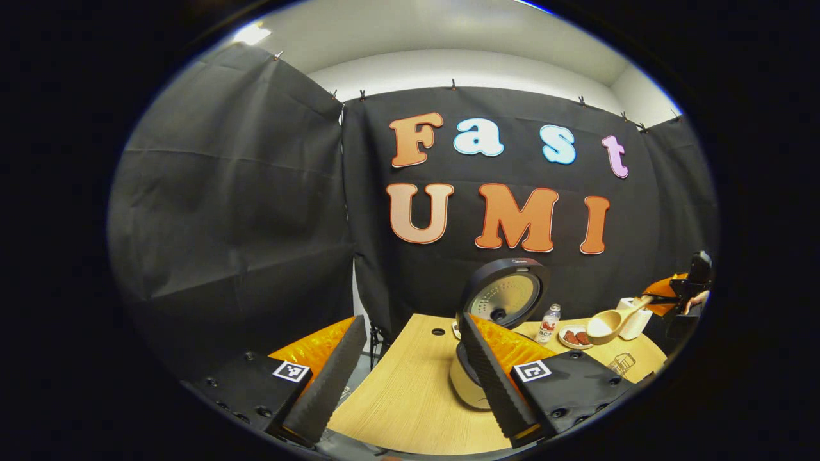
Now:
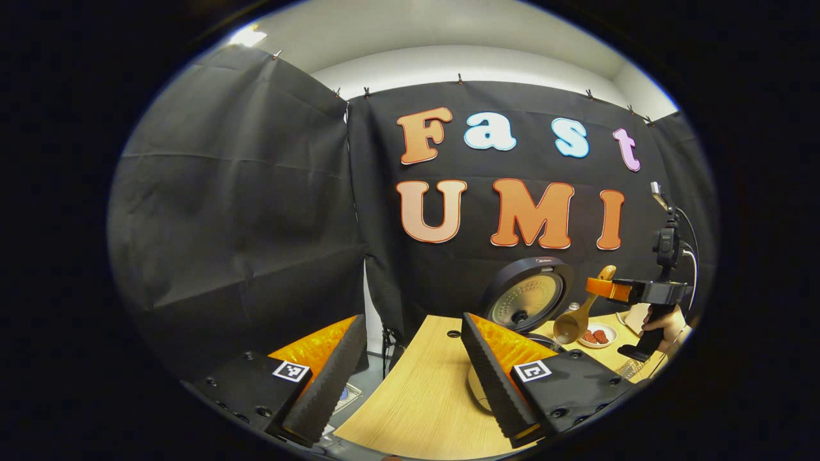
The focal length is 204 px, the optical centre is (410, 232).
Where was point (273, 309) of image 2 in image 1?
[265, 303]
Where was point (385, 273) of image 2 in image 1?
[373, 271]
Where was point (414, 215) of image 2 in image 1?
[402, 216]
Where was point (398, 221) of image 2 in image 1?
[387, 222]
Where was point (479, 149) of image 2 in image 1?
[467, 154]
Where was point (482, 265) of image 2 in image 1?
[466, 266]
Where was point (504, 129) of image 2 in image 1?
[493, 135]
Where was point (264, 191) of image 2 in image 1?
[260, 190]
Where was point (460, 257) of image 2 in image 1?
[446, 258]
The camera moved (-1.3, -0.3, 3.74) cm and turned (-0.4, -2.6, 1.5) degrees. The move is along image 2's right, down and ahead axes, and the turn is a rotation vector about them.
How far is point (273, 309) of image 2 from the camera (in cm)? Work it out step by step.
Match in image 1: (265, 303)
Lens distortion: too large to triangulate
Depth ≈ 50.8 cm
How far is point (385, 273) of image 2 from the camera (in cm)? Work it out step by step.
Match in image 1: (373, 271)
Lens distortion: small
Corrected for the turn = (373, 271) rotated by (0.4, 2.6, -1.5) degrees = (384, 270)
Parallax in y = 270 - 273 = -3 px, too small to triangulate
Depth ≈ 108.1 cm
